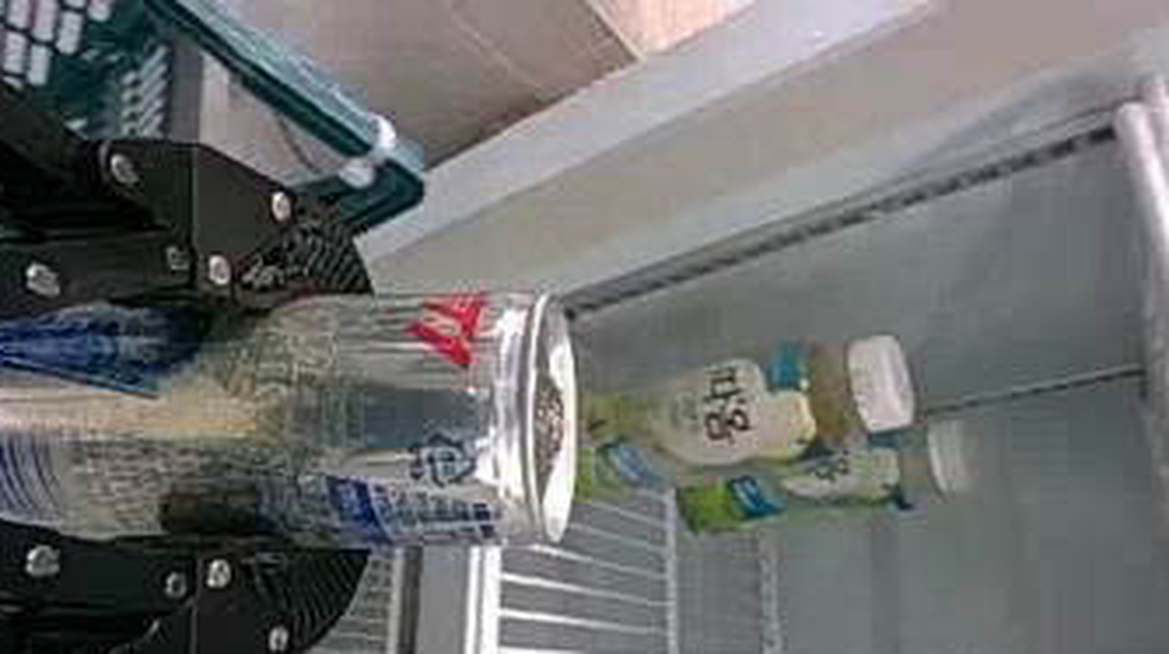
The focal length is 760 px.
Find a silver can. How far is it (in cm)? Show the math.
Location: (334, 421)
Edges: (276, 313), (281, 533)
Apparent span = √((281 - 276)² + (533 - 313)²) = 220 px
Physical span ≈ 4.2 cm
Depth = focal length × physical span / apparent span = 760 × 4.2 / 220 = 14.5 cm
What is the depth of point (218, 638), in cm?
12.4
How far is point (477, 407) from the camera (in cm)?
13.8
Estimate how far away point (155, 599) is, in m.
0.112
